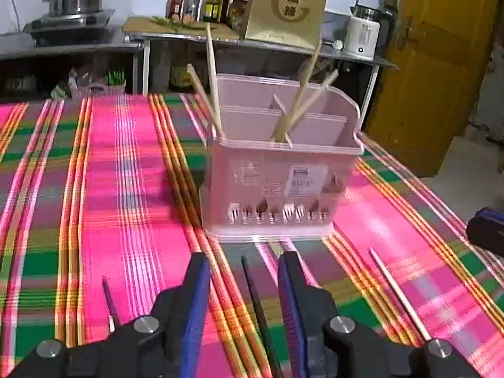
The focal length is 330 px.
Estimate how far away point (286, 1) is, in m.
1.111
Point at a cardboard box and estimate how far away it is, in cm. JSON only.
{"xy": [286, 4], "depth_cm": 111.9}
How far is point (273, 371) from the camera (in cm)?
21.7
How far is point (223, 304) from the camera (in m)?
0.266
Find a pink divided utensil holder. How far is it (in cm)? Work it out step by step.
Pixel: (262, 189)
Edge pixels: (206, 155), (351, 171)
Apparent size = √((351 − 206)² + (171 − 155)²) = 146 px
Real size ≈ 14.2 cm
Depth = focal length × real size / apparent size = 330 × 14.2 / 146 = 32.1 cm
